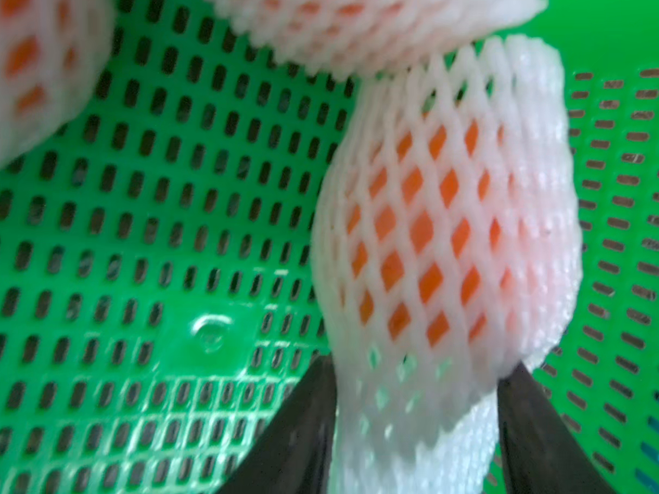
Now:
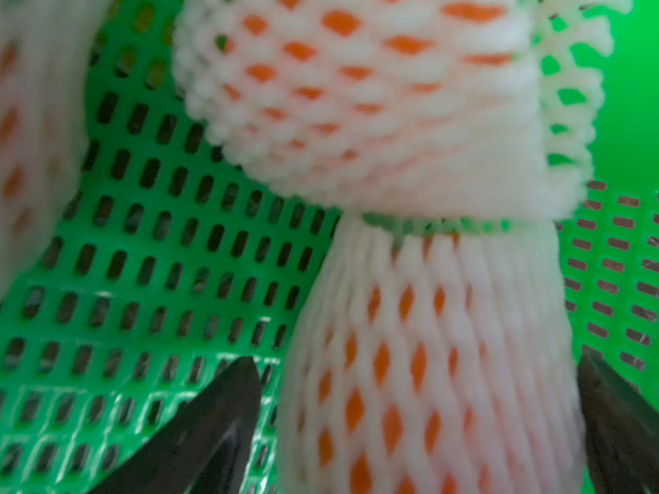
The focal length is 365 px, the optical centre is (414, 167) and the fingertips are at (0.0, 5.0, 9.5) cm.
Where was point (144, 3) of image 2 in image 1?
out of view
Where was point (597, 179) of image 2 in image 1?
[583, 69]
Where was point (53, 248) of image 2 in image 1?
[91, 123]
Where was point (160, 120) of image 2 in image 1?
[175, 11]
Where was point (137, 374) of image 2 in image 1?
[172, 241]
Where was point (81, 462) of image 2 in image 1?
[132, 315]
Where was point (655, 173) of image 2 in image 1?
[635, 51]
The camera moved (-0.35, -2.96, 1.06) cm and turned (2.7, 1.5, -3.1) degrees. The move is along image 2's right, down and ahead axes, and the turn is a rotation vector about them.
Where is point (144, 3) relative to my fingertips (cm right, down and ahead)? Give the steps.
Match in image 1: out of view, so can't triangulate
Depth by eye ≈ 9.2 cm
Right of the camera ≈ -6.8 cm
Down from the camera ≈ -3.9 cm
Offset = (right, down, depth) − fingertips = (-6.8, -3.9, 9.2) − (0.0, 5.0, 9.5) = (-6.8, -8.9, -0.3) cm
Would closing now pinch that exact spot? no
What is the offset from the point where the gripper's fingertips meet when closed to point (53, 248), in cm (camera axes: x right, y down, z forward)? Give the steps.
Match in image 1: (91, 123)
Lens distortion: small
Without the rotation = (91, 123) rotated by (-2.7, -1.5, 3.1) degrees = (78, 122)
Parallax in y = 122 − 248 = -126 px
Pixels from centre = 122 − 167 = -45 px
Depth = (focal length × move down − pixels from centre × move ahead) ÷ parallax = (365 × (-2.96) − (-45) × 1.06) ÷ (-126) = (-1080.4 − (-47.7)) ÷ (-126) = -1032.7 ÷ (-126) = 8.2 cm
Right of the camera = (x − centre x) × depth ÷ focal length = (53 − 414) × 8.2 ÷ 365 = -8.1 cm
Down from the camera = (y − centre y) × depth ÷ focal length = (248 − 167) × 8.2 ÷ 365 = 1.8 cm
Offset = (right, down, depth) − fingertips = (-8.1, 1.8, 8.2) − (0.0, 5.0, 9.5) = (-8.1, -3.2, -1.3) cm
Would closing now pinch that exact spot? no
